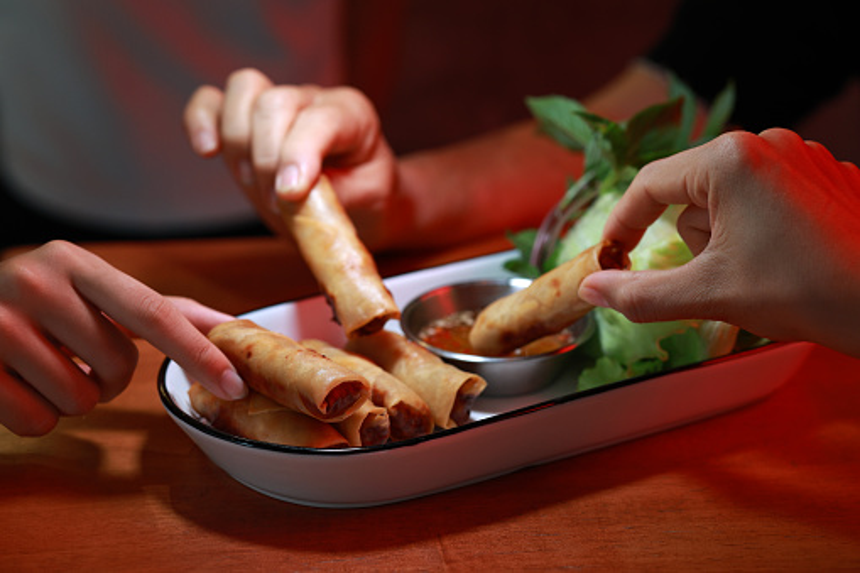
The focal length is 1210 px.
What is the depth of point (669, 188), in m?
0.423
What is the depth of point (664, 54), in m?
0.809
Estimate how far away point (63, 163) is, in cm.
80.4
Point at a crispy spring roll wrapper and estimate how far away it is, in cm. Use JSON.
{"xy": [543, 303], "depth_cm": 48.9}
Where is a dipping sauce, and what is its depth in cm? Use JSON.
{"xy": [463, 325], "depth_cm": 54.7}
